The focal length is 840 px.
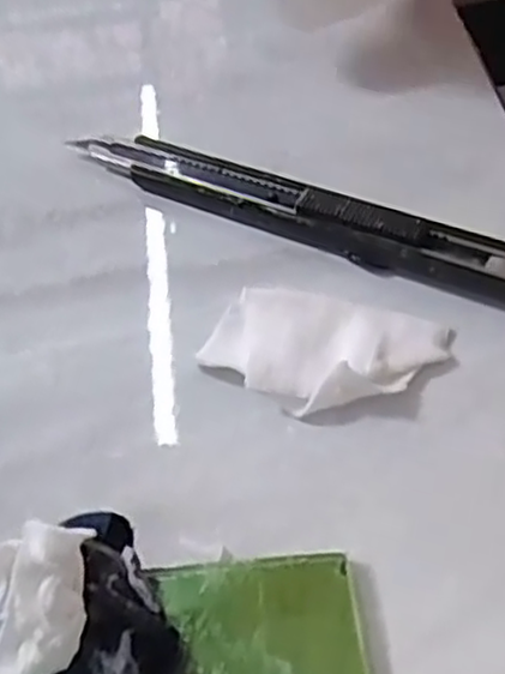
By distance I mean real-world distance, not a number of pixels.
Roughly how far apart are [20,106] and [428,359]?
157 millimetres

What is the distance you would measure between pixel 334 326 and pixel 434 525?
0.176ft

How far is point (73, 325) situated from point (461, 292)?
0.324 feet

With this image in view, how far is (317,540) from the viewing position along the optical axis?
179 mm

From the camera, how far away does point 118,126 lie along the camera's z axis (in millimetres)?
255

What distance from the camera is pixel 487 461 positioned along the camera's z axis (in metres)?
0.182

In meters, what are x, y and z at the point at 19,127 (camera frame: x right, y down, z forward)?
(-0.071, -0.065, 0.264)

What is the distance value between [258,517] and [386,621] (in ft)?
0.114

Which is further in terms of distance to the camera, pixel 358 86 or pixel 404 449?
pixel 358 86

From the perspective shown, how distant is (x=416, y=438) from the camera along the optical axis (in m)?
0.189

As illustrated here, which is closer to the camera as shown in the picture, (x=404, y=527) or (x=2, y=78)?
(x=404, y=527)

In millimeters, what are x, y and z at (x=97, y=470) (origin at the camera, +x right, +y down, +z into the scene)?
(-34, 29, 194)

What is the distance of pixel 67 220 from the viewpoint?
0.791 feet

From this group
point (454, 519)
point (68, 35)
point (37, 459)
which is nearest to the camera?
point (454, 519)

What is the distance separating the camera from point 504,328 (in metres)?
0.203

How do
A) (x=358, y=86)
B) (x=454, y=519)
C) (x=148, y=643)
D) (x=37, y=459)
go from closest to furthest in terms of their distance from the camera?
(x=148, y=643)
(x=454, y=519)
(x=37, y=459)
(x=358, y=86)

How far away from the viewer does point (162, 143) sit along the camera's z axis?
0.246m

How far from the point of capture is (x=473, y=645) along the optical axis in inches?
6.35

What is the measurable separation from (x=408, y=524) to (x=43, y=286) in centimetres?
11.4

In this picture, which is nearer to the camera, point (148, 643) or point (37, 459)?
point (148, 643)

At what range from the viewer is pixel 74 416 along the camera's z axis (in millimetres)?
203

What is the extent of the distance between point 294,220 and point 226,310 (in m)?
0.031

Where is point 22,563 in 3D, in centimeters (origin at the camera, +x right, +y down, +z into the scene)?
(-3.6, 3.6, 14.3)
